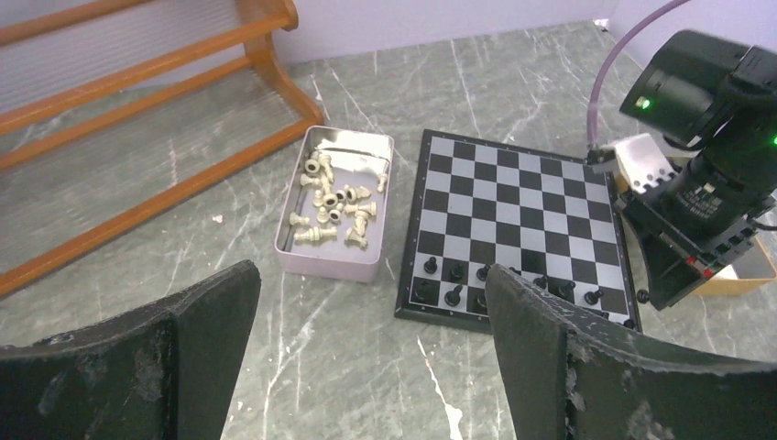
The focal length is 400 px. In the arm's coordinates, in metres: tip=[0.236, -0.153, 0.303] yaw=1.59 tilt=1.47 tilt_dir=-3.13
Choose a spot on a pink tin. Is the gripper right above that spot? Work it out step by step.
Pink tin: at (334, 261)
Going straight down, the gripper lands at: (351, 401)
Error right in the picture: about -0.026 m
Error up in the picture: about 0.132 m
Picture right, in the arm's axes = (cos(yaw), sin(yaw)) = (cos(1.59), sin(1.59)) = (-0.019, 1.000)
Picture up, in the arm's axes = (-sin(yaw), cos(yaw)) = (-1.000, -0.019)
Move = error right * picture right + error up * picture up = -0.026 * (-0.019, 1.000) + 0.132 * (-1.000, -0.019) = (-0.132, -0.029) m
New position = tip + move = (0.236, -0.153) + (-0.132, -0.029) = (0.104, -0.182) m
Distance to move = sqrt((-0.132)^2 + (-0.029)^2) = 0.135 m
Lined up (within 0.02 m)? 0.135 >= 0.02, so no
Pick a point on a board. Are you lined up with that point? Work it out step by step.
Board: at (523, 196)
Going straight down, the gripper lands at: (351, 401)
Error right in the picture: about 0.214 m
Error up in the picture: about 0.256 m
Picture right, in the arm's axes = (cos(yaw), sin(yaw)) = (cos(1.59), sin(1.59)) = (-0.019, 1.000)
Picture up, in the arm's axes = (-sin(yaw), cos(yaw)) = (-1.000, -0.019)
Move = error right * picture right + error up * picture up = 0.214 * (-0.019, 1.000) + 0.256 * (-1.000, -0.019) = (-0.260, 0.209) m
New position = tip + move = (0.236, -0.153) + (-0.260, 0.209) = (-0.024, 0.056) m
Distance to move = sqrt((-0.260)^2 + 0.209^2) = 0.334 m
Lined up (within 0.02 m)? 0.334 >= 0.02, so no
